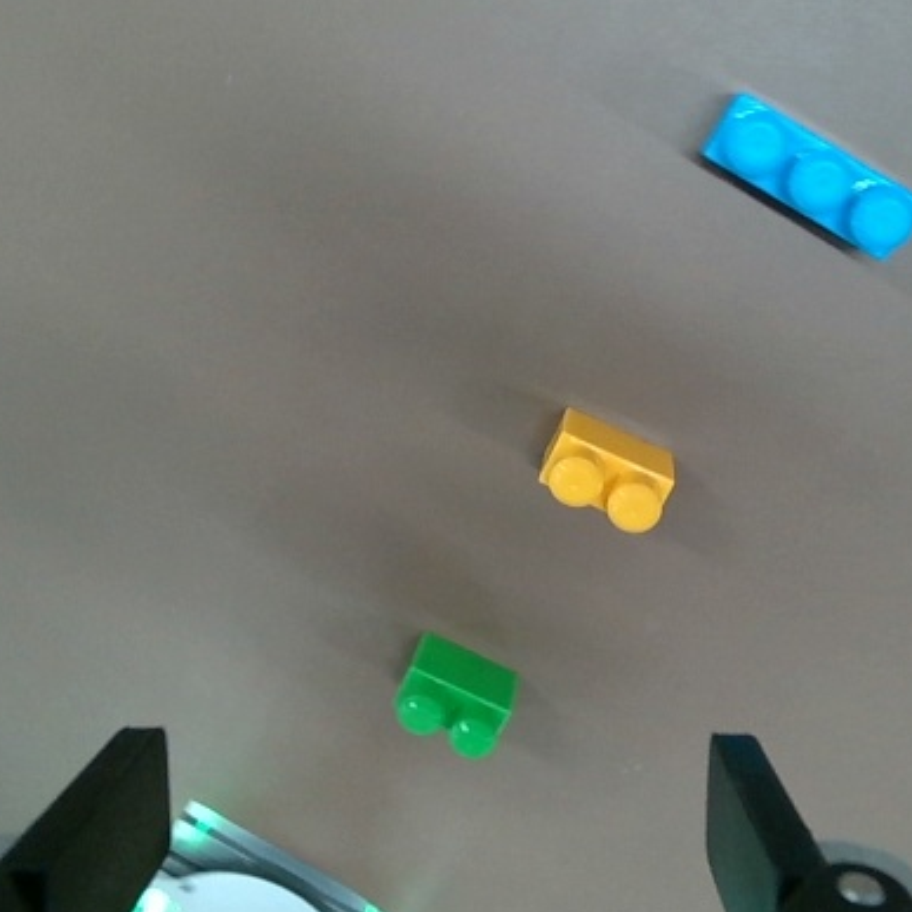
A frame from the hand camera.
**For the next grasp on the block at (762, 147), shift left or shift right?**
Right

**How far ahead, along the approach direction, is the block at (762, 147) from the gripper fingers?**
23.7 centimetres

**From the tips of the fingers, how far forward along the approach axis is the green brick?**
34.6 centimetres

